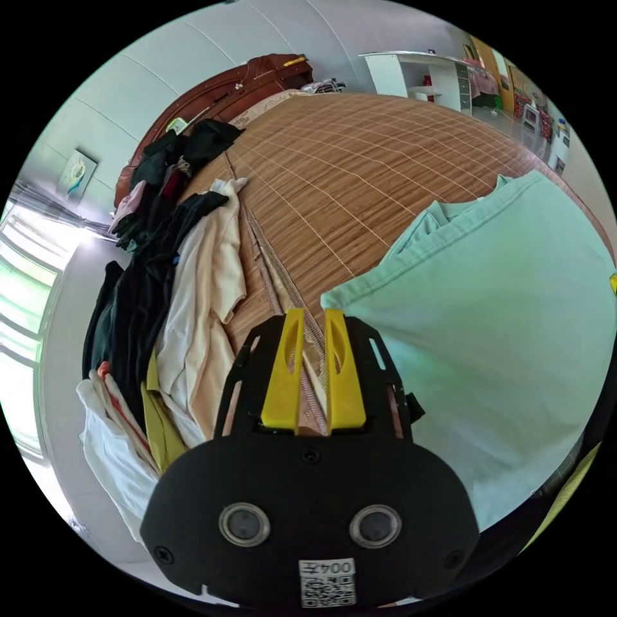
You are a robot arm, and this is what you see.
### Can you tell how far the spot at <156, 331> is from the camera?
Maybe 0.354 m.

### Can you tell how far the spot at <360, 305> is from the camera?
Maybe 0.265 m.

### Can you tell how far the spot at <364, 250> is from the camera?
Maybe 0.307 m.

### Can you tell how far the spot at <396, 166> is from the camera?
Maybe 0.329 m.

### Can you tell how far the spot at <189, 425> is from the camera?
Maybe 0.315 m.

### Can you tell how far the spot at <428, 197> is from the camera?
Maybe 0.279 m.

